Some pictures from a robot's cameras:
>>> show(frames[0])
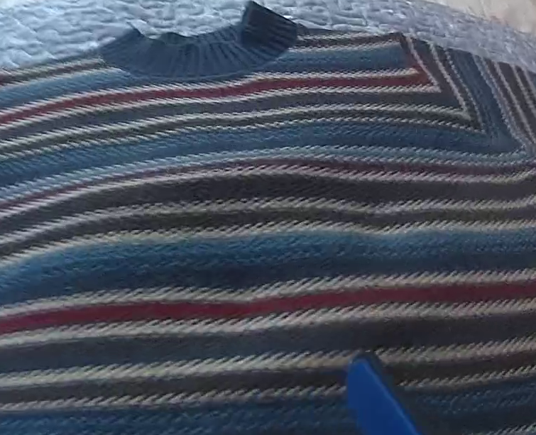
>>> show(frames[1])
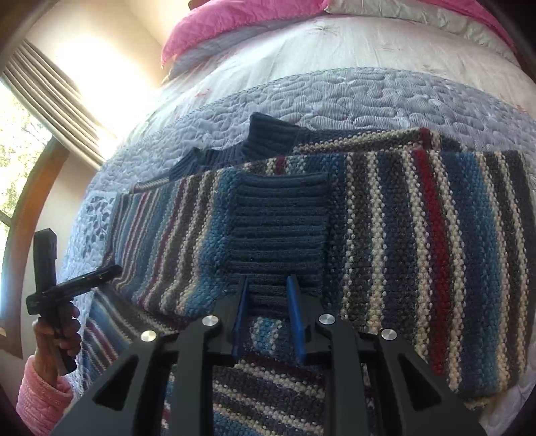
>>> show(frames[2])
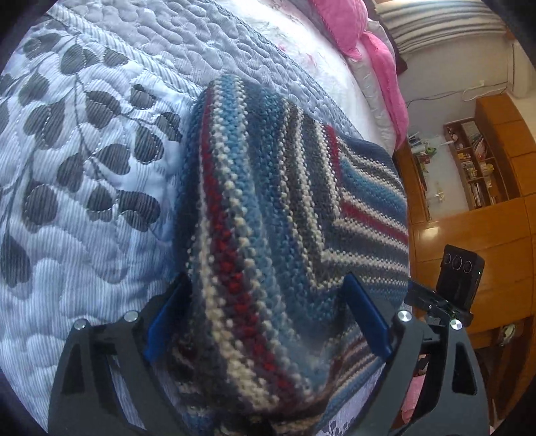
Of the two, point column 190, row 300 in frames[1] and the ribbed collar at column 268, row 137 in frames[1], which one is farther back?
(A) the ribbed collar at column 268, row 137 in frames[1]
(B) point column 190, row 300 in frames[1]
(A)
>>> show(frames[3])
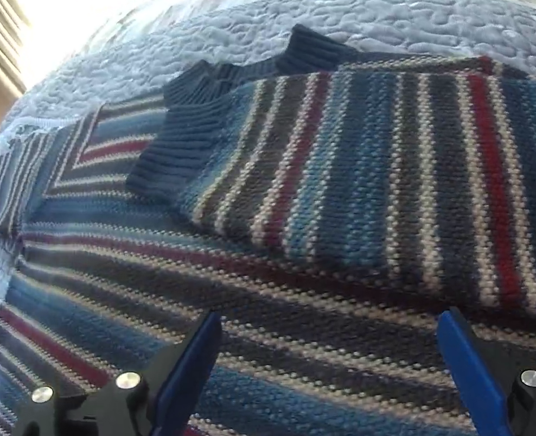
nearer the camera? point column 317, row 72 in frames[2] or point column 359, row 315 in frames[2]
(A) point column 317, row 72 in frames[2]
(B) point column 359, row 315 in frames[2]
(B)
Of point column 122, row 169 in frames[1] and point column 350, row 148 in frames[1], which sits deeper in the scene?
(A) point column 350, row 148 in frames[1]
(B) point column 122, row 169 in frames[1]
(B)
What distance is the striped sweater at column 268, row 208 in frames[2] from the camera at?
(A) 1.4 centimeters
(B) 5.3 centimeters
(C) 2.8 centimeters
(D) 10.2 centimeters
(D)
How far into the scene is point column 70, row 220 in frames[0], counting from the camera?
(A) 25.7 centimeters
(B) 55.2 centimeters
(A)
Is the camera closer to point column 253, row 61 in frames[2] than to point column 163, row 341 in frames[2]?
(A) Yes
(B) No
(B)
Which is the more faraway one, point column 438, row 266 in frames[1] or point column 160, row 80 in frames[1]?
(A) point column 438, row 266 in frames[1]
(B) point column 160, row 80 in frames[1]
(B)
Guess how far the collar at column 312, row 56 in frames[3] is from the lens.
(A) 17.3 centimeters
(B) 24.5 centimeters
(B)
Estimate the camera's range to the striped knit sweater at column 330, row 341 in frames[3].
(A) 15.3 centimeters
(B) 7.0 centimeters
(A)
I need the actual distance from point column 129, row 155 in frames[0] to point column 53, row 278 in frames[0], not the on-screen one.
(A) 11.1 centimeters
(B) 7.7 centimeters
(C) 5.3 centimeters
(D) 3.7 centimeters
(A)
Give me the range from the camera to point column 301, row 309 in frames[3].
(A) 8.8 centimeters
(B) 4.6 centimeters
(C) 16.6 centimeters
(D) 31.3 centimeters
(C)
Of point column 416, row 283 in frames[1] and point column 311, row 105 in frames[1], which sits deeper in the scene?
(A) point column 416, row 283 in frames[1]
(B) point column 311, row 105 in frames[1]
(B)
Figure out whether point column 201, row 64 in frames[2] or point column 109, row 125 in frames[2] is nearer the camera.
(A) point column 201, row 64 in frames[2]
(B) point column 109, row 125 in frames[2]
(B)
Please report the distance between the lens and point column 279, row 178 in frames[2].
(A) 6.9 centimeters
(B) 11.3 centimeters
(B)
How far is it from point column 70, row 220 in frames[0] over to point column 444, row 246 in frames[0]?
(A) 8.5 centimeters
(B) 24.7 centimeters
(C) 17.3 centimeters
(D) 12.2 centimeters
(B)
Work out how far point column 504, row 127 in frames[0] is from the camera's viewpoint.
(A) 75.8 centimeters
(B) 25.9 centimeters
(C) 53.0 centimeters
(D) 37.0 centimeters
(D)
